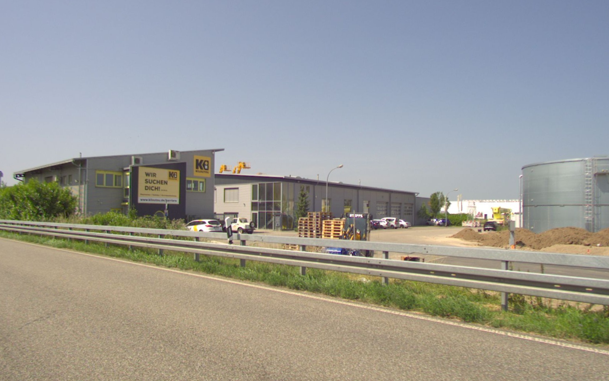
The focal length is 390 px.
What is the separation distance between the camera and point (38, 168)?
120 ft

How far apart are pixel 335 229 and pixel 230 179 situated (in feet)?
122

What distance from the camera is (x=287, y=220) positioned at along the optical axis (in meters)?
49.5

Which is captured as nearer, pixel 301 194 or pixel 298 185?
pixel 301 194

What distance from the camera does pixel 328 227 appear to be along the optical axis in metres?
20.1

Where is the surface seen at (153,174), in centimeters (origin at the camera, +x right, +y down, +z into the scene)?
(-1321, -134, 3439)

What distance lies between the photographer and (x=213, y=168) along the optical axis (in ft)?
134

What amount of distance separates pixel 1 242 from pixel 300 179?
3479cm

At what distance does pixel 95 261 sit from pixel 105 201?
77.6 ft

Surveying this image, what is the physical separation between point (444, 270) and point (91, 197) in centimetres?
2897

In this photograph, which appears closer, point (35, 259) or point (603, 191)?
point (35, 259)

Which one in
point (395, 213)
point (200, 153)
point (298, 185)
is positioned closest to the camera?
point (200, 153)

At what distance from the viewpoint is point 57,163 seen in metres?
33.2

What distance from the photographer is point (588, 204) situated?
3105 centimetres

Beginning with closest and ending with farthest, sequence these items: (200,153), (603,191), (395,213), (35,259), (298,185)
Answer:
(35,259) → (603,191) → (200,153) → (298,185) → (395,213)

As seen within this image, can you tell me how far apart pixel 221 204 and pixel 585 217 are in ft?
136

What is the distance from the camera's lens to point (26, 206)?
79.2ft

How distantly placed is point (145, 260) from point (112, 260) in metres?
1.17

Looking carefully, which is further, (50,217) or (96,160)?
(96,160)

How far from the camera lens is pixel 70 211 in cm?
2405

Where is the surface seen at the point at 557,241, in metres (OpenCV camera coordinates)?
(16.37, 3.24, 25.61)

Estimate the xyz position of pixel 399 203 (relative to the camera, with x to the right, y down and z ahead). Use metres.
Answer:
(18.70, 2.46, 77.55)

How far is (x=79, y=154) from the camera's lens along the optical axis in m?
32.2
